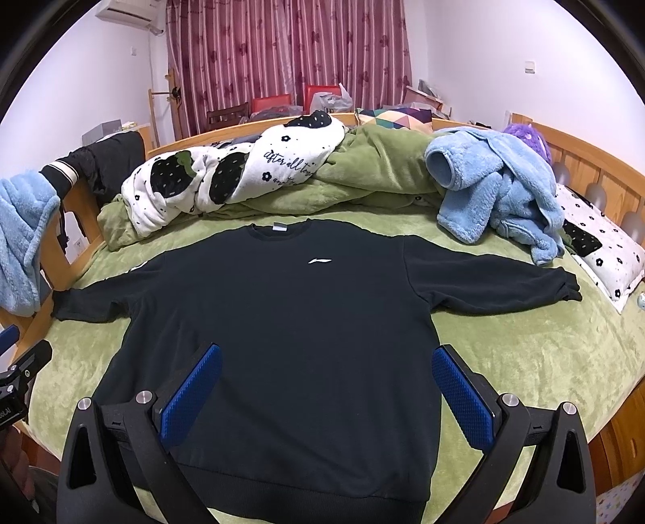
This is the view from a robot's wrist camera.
<question>Say the depth of the surface at column 190, row 254.</question>
<answer>~55.1 centimeters.</answer>
<question>Which object has the greater depth, the surface at column 381, row 271 or the surface at column 452, row 362?</question>
<answer>The surface at column 381, row 271.</answer>
<question>How far does the camera sit from the surface at column 128, row 265?</question>
<answer>~57.1 centimeters.</answer>
